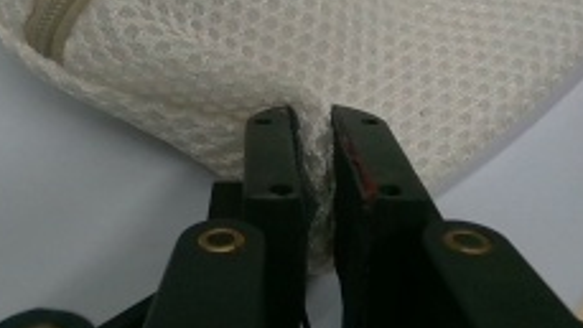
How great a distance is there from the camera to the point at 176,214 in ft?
0.42

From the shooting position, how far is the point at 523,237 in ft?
0.52

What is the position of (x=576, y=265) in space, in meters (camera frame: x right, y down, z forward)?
(0.078, 0.028, 0.159)

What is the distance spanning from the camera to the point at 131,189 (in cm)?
13.2

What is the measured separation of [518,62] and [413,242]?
4.01 inches

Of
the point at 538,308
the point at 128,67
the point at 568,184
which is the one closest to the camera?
the point at 538,308

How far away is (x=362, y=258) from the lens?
84mm

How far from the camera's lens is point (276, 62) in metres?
0.13

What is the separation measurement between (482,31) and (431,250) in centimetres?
11.0

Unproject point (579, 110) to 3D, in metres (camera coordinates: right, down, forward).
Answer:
(0.088, -0.017, 0.174)

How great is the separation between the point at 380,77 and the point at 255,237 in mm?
83

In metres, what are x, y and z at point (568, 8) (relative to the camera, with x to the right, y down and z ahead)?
(0.084, -0.048, 0.170)

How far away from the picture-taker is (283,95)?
0.12 meters

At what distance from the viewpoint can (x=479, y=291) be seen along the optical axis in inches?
2.58

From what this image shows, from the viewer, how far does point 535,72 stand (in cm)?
16.0

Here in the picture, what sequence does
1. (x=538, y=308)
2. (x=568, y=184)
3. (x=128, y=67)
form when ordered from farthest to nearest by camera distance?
(x=568, y=184)
(x=128, y=67)
(x=538, y=308)

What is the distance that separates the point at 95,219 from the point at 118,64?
41 millimetres

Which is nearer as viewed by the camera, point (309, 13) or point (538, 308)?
point (538, 308)

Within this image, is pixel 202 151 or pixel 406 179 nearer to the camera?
pixel 406 179

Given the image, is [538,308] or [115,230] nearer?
[538,308]

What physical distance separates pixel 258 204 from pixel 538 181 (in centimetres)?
11.3

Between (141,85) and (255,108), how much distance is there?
26 millimetres

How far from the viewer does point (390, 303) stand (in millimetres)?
83
